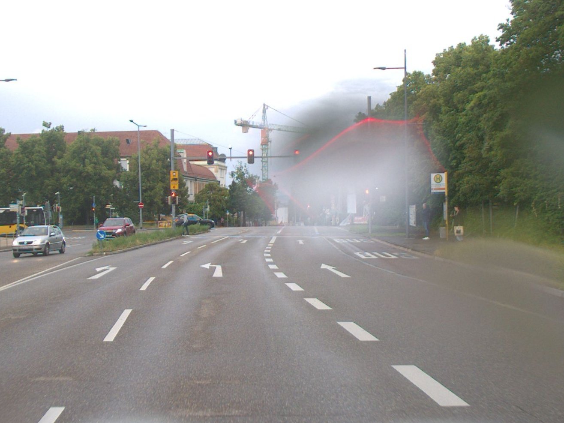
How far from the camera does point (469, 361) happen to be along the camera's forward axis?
7273mm

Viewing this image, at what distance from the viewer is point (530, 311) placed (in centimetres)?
1124

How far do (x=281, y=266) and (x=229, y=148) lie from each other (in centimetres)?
3258

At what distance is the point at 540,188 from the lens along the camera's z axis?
92.6 ft

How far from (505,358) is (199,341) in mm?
3546

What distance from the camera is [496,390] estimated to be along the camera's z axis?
6145mm

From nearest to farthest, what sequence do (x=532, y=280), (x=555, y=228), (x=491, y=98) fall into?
(x=532, y=280)
(x=555, y=228)
(x=491, y=98)

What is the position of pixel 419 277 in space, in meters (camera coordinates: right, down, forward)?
(3.45, 1.58, 17.39)

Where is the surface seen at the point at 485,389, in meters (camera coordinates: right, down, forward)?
(1.77, 1.48, 6.08)

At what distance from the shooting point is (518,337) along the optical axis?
8.73 metres

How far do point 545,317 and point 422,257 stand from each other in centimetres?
1509

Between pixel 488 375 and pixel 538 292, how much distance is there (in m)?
8.11

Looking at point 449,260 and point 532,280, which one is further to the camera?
point 449,260

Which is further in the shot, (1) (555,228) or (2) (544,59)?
(2) (544,59)

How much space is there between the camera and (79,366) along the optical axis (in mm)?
6997

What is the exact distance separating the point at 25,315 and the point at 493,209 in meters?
31.4

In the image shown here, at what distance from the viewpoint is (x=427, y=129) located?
48108mm

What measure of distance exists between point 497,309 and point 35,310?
752 cm

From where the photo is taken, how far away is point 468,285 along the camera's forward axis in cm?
1530

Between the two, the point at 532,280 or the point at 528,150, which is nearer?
the point at 532,280

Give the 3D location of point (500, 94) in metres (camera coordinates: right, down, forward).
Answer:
(9.61, -4.89, 30.63)

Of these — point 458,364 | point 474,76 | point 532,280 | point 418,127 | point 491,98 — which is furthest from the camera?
point 418,127

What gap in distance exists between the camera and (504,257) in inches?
738
